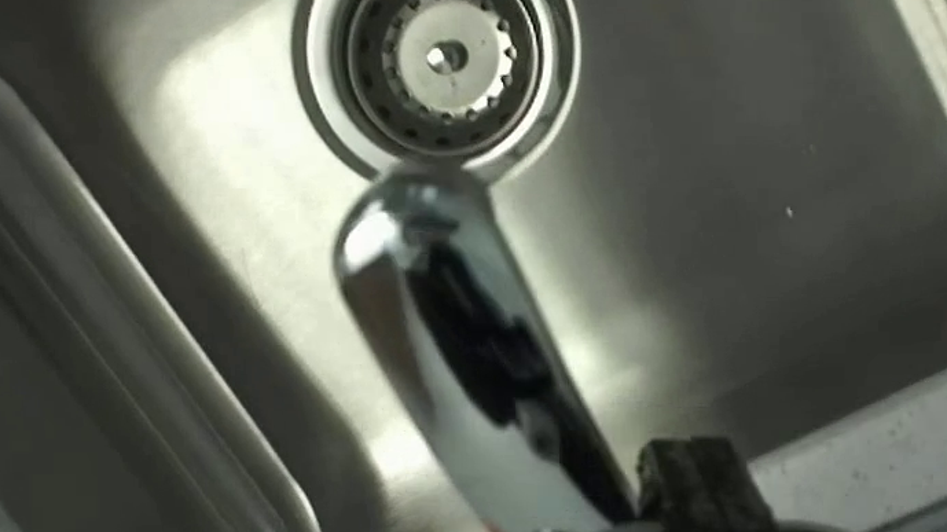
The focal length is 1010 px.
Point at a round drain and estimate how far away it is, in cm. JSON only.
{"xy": [435, 33], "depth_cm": 43.8}
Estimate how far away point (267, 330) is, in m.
0.469
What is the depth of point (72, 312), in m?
0.439
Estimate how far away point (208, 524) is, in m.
0.463
